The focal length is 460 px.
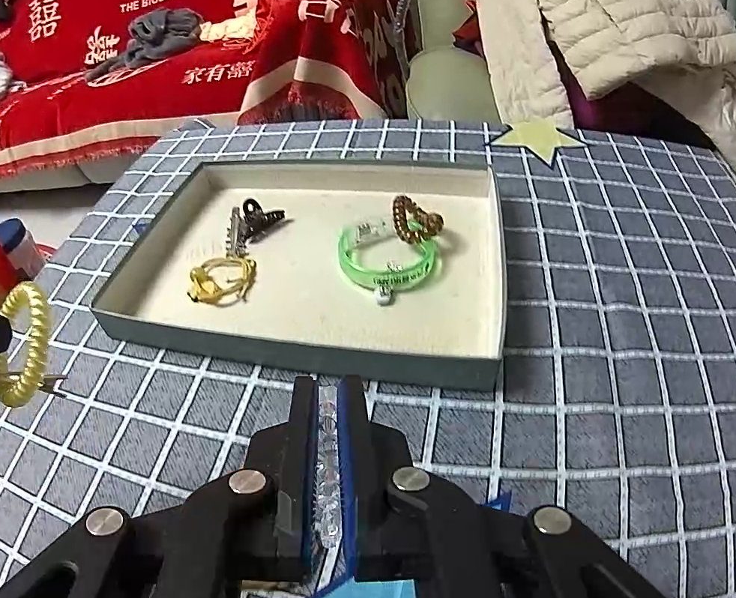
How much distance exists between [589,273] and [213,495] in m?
0.338

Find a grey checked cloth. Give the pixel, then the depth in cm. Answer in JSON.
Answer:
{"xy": [673, 363], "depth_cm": 27.0}

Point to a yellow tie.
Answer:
(221, 282)

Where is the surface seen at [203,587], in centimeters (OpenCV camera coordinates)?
(-2.0, 3.8, 4.9)

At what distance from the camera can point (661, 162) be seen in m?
0.445

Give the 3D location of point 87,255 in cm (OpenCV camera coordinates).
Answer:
(-27.9, -4.1, 39.9)

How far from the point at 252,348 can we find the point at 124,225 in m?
0.257

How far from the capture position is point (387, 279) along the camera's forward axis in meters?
0.327

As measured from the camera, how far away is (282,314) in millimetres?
329

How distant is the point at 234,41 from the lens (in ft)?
3.928

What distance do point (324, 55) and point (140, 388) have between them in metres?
0.863

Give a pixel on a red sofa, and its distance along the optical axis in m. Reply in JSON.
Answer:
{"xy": [186, 19], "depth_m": 1.261}

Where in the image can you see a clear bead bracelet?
(326, 461)

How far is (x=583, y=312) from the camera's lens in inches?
12.20

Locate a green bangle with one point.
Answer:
(388, 262)

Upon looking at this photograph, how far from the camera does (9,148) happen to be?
1208 millimetres

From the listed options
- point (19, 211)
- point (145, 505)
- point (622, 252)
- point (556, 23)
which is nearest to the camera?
point (145, 505)

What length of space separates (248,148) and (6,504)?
0.455 metres

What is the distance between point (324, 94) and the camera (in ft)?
3.168

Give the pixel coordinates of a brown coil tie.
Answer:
(416,219)

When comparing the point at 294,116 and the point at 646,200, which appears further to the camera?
the point at 294,116

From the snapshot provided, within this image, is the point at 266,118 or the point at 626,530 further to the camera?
the point at 266,118

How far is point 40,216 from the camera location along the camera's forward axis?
4.678 ft
